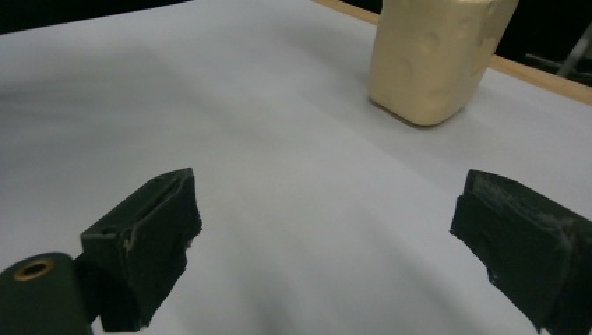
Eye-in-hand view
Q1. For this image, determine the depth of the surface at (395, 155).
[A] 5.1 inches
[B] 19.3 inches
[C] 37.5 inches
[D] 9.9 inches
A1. [D] 9.9 inches

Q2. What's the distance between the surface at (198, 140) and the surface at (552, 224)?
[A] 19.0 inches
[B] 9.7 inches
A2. [B] 9.7 inches

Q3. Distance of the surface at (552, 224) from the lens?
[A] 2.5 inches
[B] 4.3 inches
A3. [A] 2.5 inches

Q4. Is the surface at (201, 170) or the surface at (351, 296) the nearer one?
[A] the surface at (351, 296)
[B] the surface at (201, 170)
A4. [A] the surface at (351, 296)

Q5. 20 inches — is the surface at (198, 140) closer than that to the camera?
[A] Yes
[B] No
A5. [A] Yes

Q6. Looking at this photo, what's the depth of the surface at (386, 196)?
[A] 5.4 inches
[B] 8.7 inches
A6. [B] 8.7 inches

